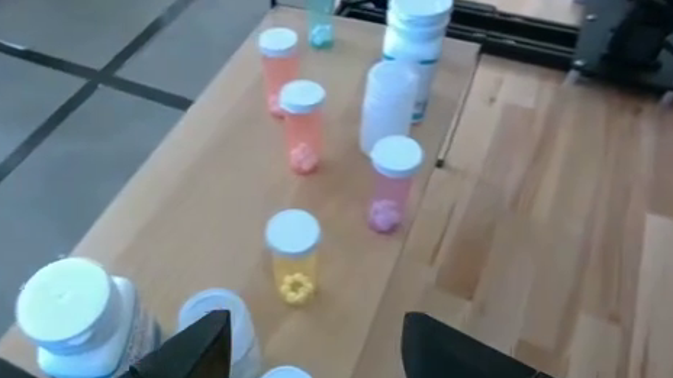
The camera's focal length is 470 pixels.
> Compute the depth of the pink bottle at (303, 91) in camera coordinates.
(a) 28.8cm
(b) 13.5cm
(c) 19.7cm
a
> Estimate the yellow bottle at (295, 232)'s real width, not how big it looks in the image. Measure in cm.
2.2cm
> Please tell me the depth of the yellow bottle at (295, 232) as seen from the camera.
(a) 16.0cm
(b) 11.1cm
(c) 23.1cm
c
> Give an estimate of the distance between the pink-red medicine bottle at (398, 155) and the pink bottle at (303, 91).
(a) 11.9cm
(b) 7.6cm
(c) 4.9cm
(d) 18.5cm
b
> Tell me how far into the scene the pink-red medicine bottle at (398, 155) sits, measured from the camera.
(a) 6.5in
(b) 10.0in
b
